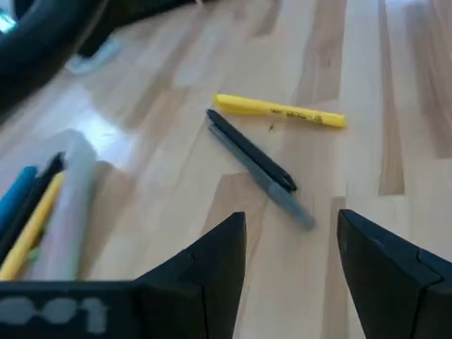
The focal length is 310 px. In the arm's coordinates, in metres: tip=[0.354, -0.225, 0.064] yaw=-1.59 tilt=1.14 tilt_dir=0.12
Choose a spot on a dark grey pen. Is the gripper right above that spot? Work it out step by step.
Dark grey pen: at (257, 168)
Going straight down, the gripper lands at: (326, 300)
Error right in the picture ≈ -0.038 m
Error up in the picture ≈ 0.099 m
Picture right, in the arm's axes = (cos(yaw), sin(yaw)) = (cos(-1.59), sin(-1.59)) = (-0.019, -1.000)
Picture up, in the arm's axes = (-sin(yaw), cos(yaw)) = (1.000, -0.019)
Move = error right × picture right + error up × picture up = -0.038 × (-0.019, -1.000) + 0.099 × (1.000, -0.019) = (0.100, 0.036) m
Target = tip + move = (0.354, -0.225) + (0.100, 0.036) = (0.454, -0.189) m
Distance to move = √(0.100² + 0.036²) = 0.106 m
Lined up (within 0.02 m)? 0.106 ≥ 0.02, so no
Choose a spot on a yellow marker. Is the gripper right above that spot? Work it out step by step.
Yellow marker: at (280, 111)
Going straight down, the gripper lands at: (326, 300)
Error right in the picture ≈ -0.017 m
Error up in the picture ≈ 0.158 m
Picture right, in the arm's axes = (cos(yaw), sin(yaw)) = (cos(-1.59), sin(-1.59)) = (-0.019, -1.000)
Picture up, in the arm's axes = (-sin(yaw), cos(yaw)) = (1.000, -0.019)
Move = error right × picture right + error up × picture up = -0.017 × (-0.019, -1.000) + 0.158 × (1.000, -0.019) = (0.158, 0.014) m
Target = tip + move = (0.354, -0.225) + (0.158, 0.014) = (0.512, -0.211) m
Distance to move = √(0.158² + 0.014²) = 0.159 m
Lined up (within 0.02 m)? 0.159 ≥ 0.02, so no
